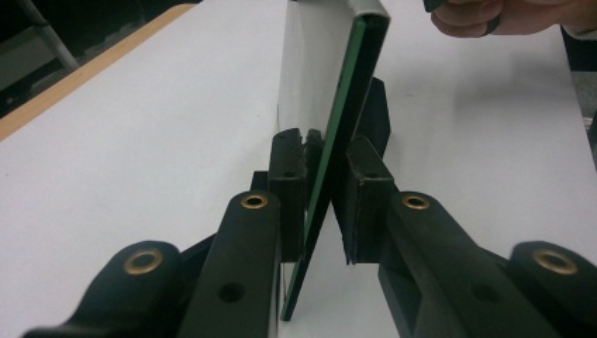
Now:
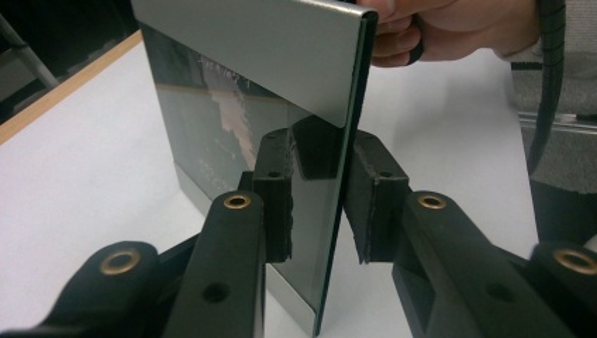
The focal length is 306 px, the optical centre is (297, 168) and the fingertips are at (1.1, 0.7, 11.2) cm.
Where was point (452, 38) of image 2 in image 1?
[532, 11]
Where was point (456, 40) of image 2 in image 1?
[536, 13]
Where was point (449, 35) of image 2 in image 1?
[529, 8]
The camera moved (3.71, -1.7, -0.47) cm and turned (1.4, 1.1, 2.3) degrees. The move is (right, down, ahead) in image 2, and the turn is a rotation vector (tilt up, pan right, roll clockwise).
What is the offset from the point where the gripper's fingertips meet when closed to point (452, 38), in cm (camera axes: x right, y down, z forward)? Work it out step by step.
Match in image 1: (532, 11)
Lens distortion: small
Without the rotation = (532, 11) rotated by (-1.4, -1.1, -2.3) degrees = (514, 14)
Disparity in x = 514 − 452 = 62 px
Pixels from centre = 514 − 297 = 217 px
Depth = (focal length × move right − pixels from centre × move ahead) / disparity = (306 × 3.71 − 217 × (-0.47)) / 62 = (1135.26 − (-101.99)) / 62 = 1237.25 / 62 = 20.0 cm
Right of the camera ≈ 10.3 cm
Down from the camera ≈ -8.6 cm
Offset = (right, down, depth) − fingertips = (10.3, -8.6, 20.0) − (1.1, 0.7, 11.2) = (9.2, -9.3, 8.8) cm
Would closing now pinch that exact spot? no
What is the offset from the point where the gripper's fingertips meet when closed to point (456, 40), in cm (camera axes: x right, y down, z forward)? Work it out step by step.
Match in image 1: (536, 13)
Lens distortion: small
Without the rotation = (536, 13) rotated by (-1.4, -1.1, -2.3) degrees = (518, 15)
Disparity in x = 518 − 456 = 62 px
Pixels from centre = 518 − 297 = 221 px
Depth = (focal length × move right − pixels from centre × move ahead) / disparity = (306 × 3.71 − 221 × (-0.47)) / 62 = (1135.26 − (-103.87)) / 62 = 1239.13 / 62 = 20.0 cm
Right of the camera ≈ 10.6 cm
Down from the camera ≈ -8.5 cm
Offset = (right, down, depth) − fingertips = (10.6, -8.5, 20.0) − (1.1, 0.7, 11.2) = (9.5, -9.2, 8.8) cm
Would closing now pinch that exact spot? no
